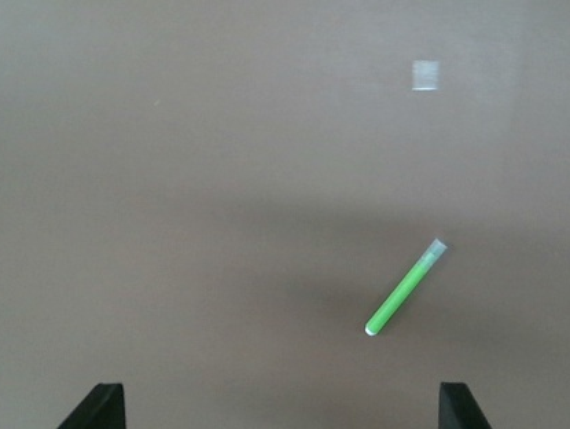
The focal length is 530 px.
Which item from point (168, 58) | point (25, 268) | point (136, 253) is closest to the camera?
point (168, 58)

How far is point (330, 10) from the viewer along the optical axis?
54.8 centimetres

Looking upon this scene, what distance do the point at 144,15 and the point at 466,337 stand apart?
506 mm

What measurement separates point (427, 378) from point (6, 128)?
1.924 feet

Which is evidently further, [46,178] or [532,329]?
[46,178]

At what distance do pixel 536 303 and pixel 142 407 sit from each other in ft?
1.621

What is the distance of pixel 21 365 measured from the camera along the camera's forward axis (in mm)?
731

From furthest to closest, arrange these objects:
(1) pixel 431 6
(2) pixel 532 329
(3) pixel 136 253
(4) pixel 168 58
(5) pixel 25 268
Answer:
1. (5) pixel 25 268
2. (3) pixel 136 253
3. (4) pixel 168 58
4. (2) pixel 532 329
5. (1) pixel 431 6

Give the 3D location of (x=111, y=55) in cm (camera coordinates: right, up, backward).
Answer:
(-19.9, 18.3, -61.7)

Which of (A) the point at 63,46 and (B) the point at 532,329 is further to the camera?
(A) the point at 63,46

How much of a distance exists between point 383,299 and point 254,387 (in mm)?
194

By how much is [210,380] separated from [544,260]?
16.20 inches

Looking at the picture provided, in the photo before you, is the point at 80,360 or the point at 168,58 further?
the point at 80,360

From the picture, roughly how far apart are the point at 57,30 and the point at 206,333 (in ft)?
1.307

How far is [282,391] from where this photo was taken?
2.113 feet

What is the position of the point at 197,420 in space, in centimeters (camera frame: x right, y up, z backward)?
(-10.9, -25.6, -68.0)

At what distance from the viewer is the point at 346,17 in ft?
1.789

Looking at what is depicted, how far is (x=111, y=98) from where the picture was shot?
2.058 ft

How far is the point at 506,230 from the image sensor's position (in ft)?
1.792

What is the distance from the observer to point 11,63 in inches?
25.62

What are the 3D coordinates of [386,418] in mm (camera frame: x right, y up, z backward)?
(118, -236, -618)

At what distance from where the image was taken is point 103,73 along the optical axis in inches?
24.56

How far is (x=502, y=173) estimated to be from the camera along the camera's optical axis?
0.537 m
